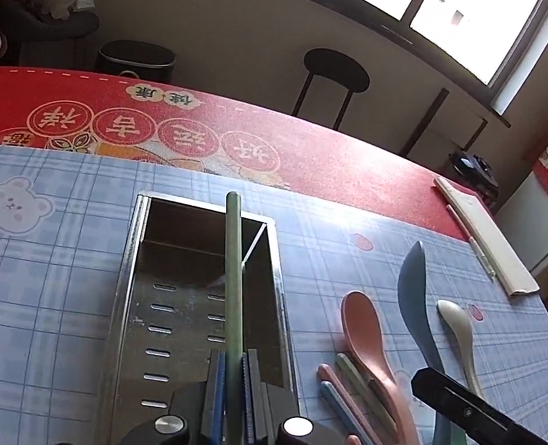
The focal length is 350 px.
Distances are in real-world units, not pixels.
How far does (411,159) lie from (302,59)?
737 mm

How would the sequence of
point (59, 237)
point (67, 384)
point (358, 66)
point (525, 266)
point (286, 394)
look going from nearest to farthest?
point (286, 394)
point (67, 384)
point (59, 237)
point (358, 66)
point (525, 266)

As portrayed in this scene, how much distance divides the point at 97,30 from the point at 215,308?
1086mm

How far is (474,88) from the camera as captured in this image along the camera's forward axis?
1455mm

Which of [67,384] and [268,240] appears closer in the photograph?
[67,384]

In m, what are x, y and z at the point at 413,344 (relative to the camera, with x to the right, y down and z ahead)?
(0.129, 0.104, 0.281)

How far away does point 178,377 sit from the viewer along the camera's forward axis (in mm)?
177

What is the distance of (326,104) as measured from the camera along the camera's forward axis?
1259mm

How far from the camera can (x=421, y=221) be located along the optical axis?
465 millimetres

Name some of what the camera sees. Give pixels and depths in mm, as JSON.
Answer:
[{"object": "black stool", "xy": [333, 76], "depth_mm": 1137}, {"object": "dark bin", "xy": [136, 59], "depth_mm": 856}, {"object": "dark sill", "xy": [347, 14], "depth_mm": 1054}]

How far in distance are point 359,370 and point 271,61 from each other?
44.21 inches

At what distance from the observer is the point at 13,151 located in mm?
247

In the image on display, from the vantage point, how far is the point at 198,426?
0.239ft

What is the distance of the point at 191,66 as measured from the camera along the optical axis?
3.525 feet

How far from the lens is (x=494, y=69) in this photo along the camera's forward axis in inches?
56.82

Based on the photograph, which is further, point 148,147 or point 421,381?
point 148,147

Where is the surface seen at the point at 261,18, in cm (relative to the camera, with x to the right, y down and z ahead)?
(-1.9, -68.5, 101.8)

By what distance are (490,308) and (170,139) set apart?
0.450 meters
